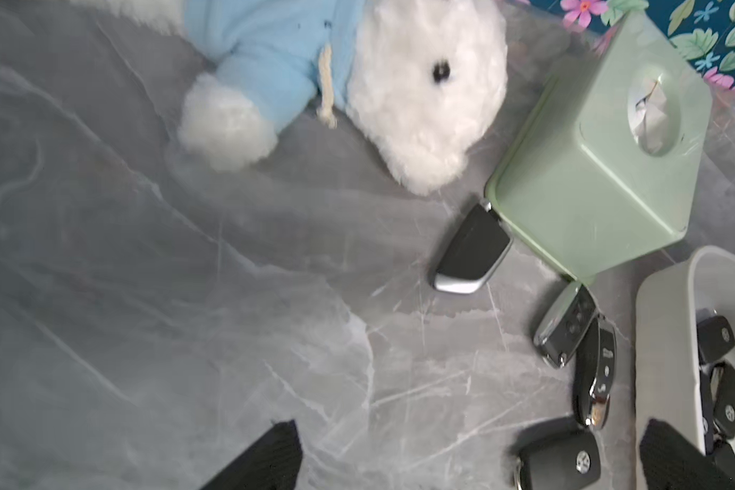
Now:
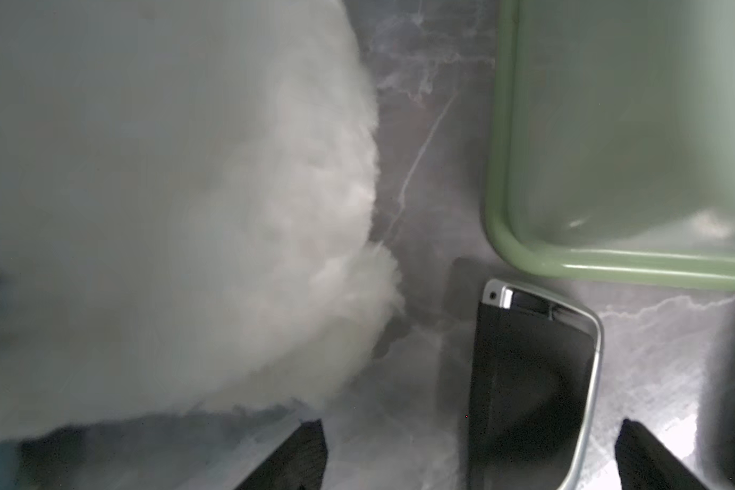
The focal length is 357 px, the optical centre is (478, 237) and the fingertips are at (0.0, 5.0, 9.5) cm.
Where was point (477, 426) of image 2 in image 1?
[455, 243]
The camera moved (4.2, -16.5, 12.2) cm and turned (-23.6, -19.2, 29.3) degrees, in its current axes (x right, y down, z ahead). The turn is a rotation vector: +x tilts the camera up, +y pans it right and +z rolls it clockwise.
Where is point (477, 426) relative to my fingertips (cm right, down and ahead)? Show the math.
Match in image 1: (455, 243)
Lens distortion: small
Corrected for the turn = (455, 243) rotated by (23.6, 19.2, -29.3) degrees = (542, 70)
Disparity in y = 70 - 426 = -356 px
Pixels from centre = 70 - 237 = -167 px
Depth = (focal length × move down - pixels from centre × move ahead) / disparity = (357 × (-16.5) - (-167) × 12.2) / (-356) = (-5890.5 - (-2037.4)) / (-356) = -3853.1 / (-356) = 10.8 cm
Right of the camera ≈ 0.0 cm
Down from the camera ≈ 5.4 cm
From the fingertips = (right, down, depth) - fingertips = (0.0, 5.4, 10.8) - (0.0, 5.0, 9.5) = (0.0, 0.4, 1.3) cm
Between the fingers? maybe
